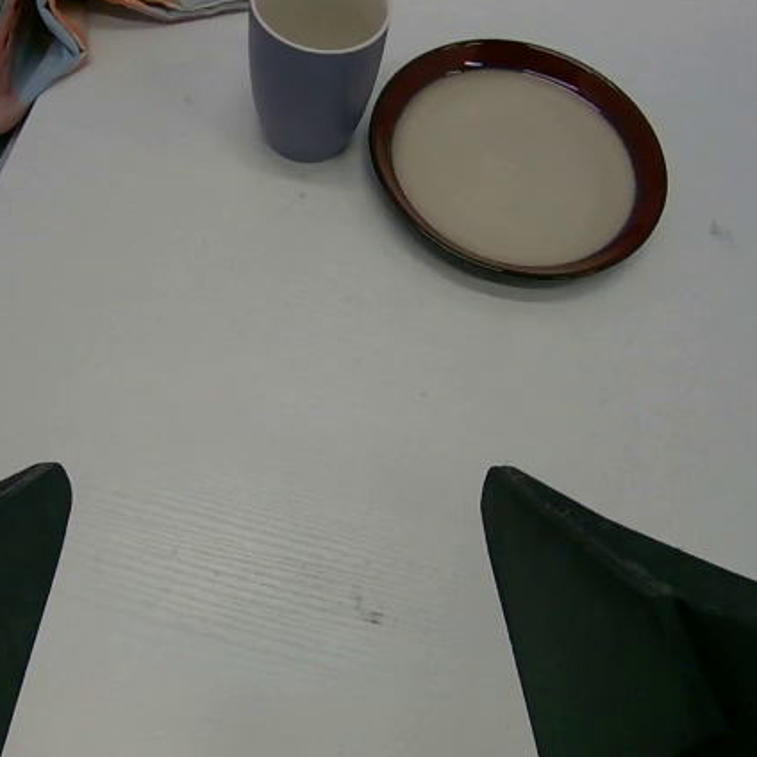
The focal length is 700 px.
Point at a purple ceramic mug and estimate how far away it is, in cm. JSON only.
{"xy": [318, 11], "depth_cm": 41.1}
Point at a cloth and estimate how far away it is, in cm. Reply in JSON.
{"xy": [36, 47], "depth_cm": 49.1}
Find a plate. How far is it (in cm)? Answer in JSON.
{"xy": [525, 165], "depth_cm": 47.0}
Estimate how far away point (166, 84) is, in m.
0.48
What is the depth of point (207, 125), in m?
0.47
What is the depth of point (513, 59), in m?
0.50
